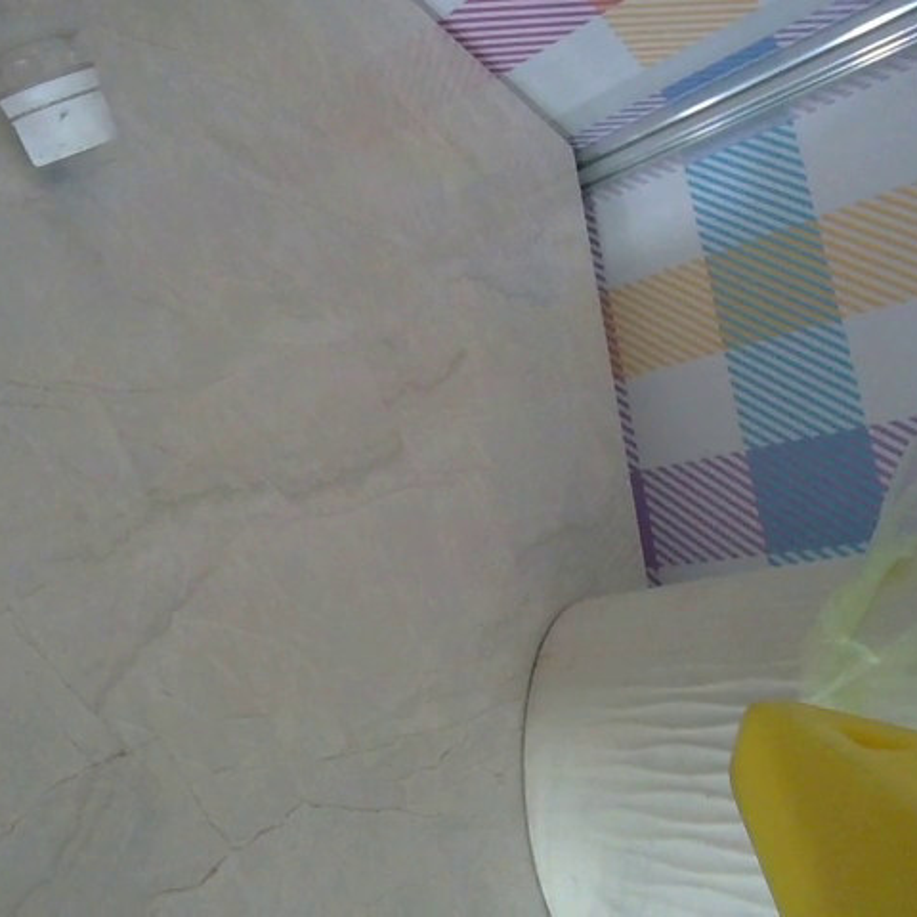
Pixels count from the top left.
The arm brings its fingertips to the round cream plastic tub at (648, 765) by translating the gripper 14cm to the right, 21cm down and 19cm forward.
